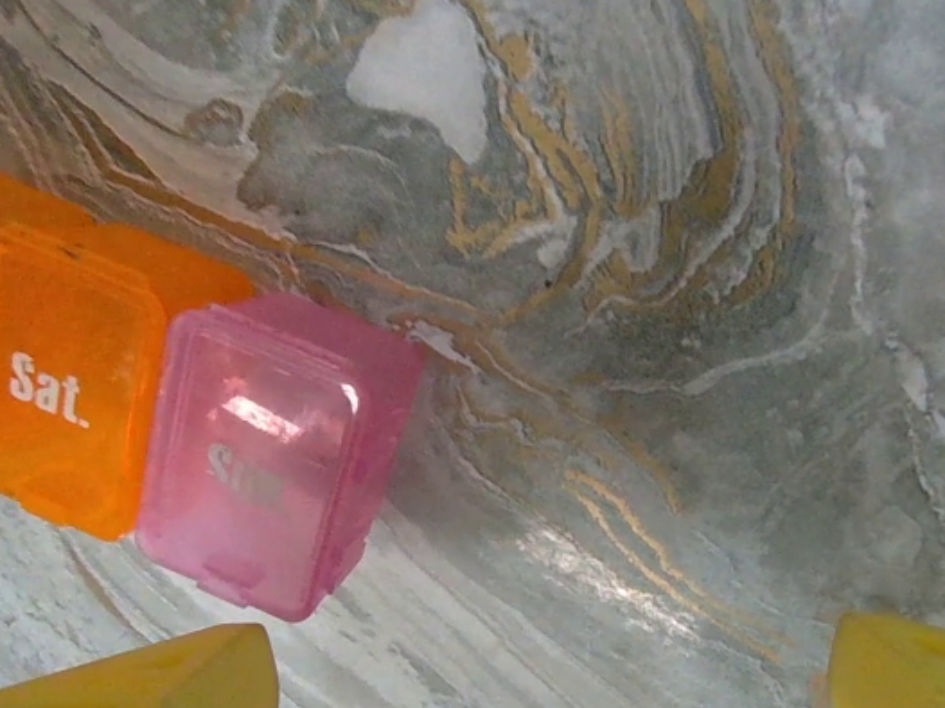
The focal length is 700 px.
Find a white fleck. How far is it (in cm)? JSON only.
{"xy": [421, 67], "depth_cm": 9.5}
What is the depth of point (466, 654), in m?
0.12
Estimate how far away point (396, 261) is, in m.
0.10
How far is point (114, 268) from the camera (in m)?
0.09
